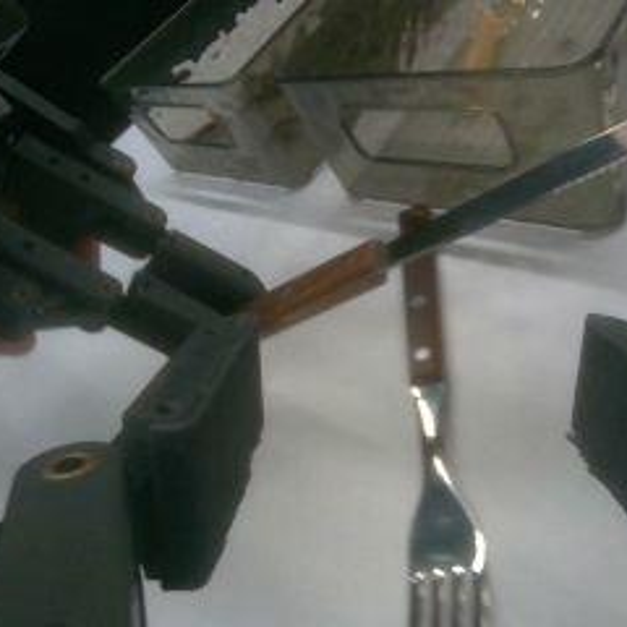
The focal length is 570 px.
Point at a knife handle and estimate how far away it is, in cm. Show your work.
Position in the image: (335, 280)
Opposite edges: (311, 269), (329, 306)
Apparent span = sqrt((329 - 311)^2 + (306 - 269)^2) = 41 px
Physical span ≈ 1.3 cm
Distance from the camera = focal length * physical span / apparent span = 570 * 1.3 / 41 = 18.1 cm
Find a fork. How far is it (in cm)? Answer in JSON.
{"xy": [450, 594], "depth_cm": 16.8}
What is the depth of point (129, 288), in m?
0.173
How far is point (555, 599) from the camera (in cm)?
15.8
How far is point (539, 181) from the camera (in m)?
0.134
